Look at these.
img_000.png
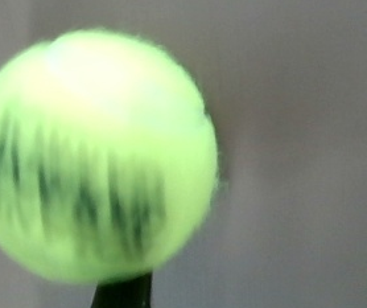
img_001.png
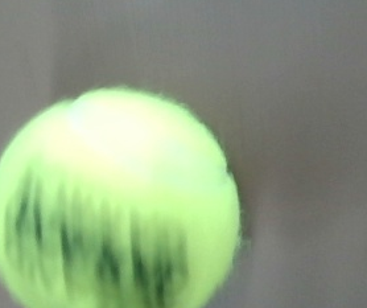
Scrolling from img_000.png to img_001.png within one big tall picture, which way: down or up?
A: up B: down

A

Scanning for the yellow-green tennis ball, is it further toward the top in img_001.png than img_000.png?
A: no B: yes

A

